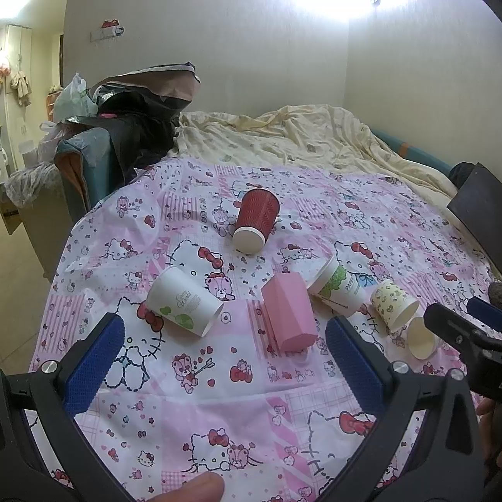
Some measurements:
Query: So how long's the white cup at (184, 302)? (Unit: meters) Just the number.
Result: 0.086
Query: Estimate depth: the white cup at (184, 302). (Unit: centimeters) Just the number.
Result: 27.5
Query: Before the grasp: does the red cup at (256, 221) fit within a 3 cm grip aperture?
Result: no
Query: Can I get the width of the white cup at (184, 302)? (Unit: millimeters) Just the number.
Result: 60
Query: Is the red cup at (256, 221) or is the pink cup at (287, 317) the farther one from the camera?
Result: red cup
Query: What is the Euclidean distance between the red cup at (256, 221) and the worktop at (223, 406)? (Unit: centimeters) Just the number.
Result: 31.3
